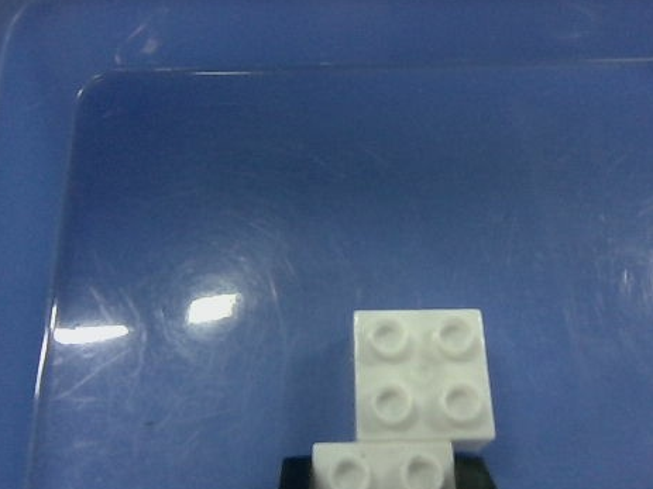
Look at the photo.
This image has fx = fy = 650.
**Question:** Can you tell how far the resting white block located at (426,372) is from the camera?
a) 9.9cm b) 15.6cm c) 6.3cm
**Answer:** b

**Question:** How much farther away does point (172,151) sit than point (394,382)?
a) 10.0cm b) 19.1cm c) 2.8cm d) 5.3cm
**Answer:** d

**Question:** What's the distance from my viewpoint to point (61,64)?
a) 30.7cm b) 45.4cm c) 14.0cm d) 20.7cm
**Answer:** d

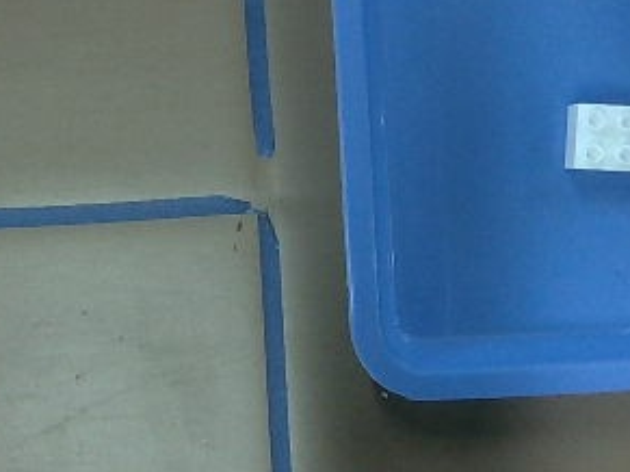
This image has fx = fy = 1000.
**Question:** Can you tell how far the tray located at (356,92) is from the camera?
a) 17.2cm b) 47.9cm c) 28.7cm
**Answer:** b

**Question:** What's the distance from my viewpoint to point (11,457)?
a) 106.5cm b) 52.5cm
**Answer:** b

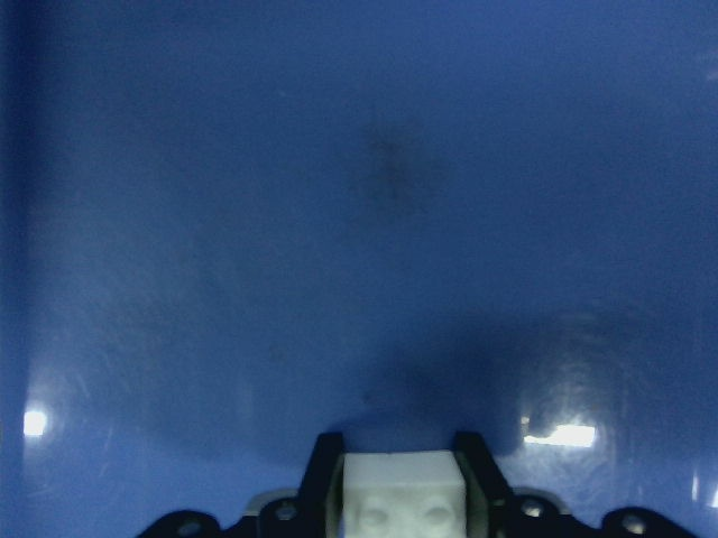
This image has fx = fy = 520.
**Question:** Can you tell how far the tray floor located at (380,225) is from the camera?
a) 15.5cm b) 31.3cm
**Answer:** a

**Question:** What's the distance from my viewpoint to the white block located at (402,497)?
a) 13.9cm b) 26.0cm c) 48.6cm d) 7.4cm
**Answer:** a

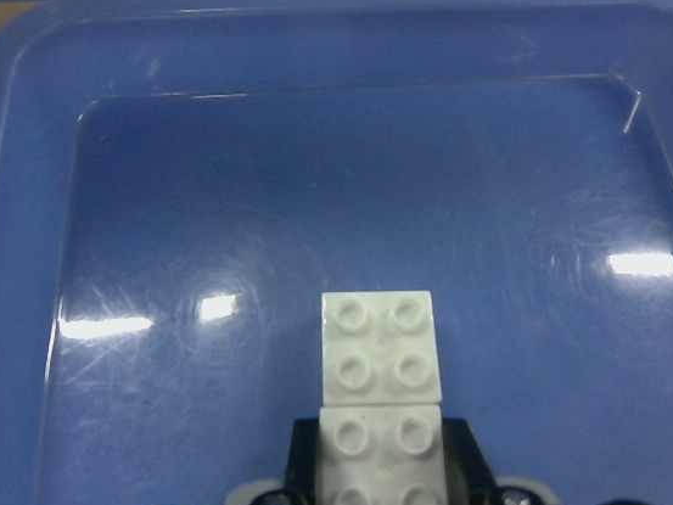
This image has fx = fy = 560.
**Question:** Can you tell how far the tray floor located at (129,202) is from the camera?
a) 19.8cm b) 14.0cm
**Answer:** a

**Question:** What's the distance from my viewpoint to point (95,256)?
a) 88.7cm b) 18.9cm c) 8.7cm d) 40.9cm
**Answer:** b

